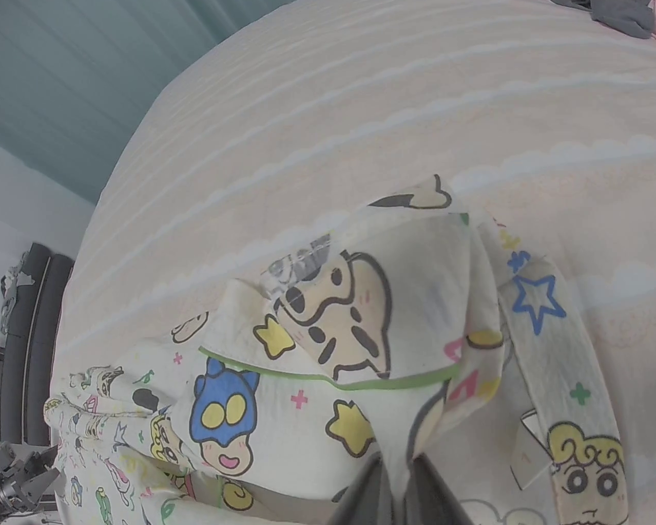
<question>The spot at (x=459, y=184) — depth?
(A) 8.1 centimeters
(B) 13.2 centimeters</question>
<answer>(B)</answer>
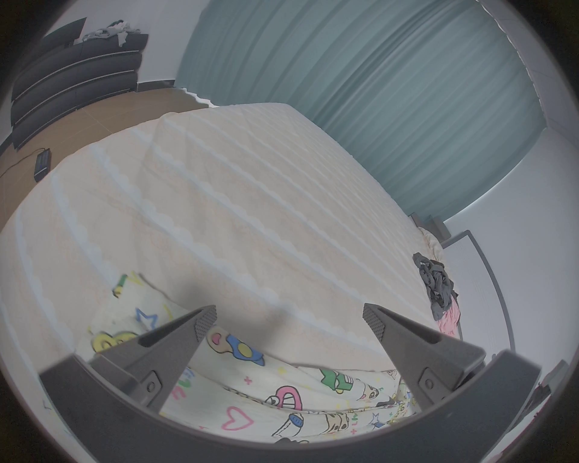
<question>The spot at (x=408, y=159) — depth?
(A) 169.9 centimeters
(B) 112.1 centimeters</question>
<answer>(B)</answer>
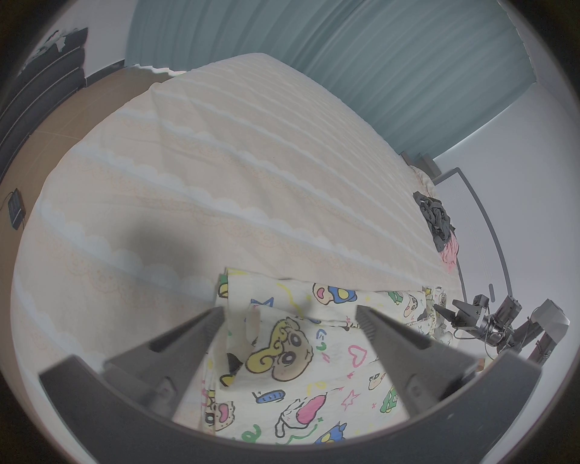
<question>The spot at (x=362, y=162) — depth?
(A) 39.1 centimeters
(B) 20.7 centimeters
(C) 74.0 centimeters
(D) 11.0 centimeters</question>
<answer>(A)</answer>
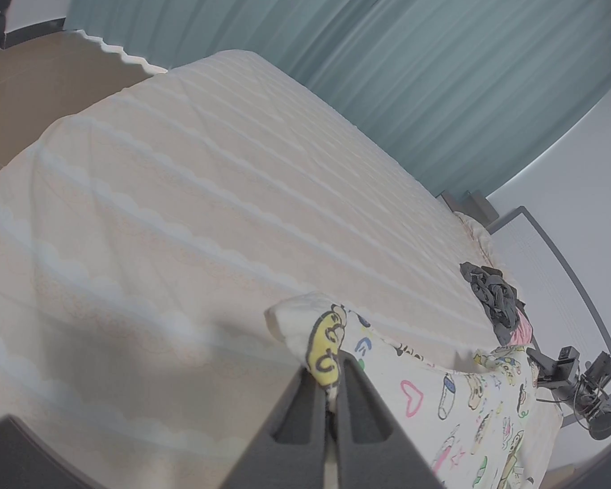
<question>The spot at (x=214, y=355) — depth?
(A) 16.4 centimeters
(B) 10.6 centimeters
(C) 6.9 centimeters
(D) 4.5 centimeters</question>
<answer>(A)</answer>
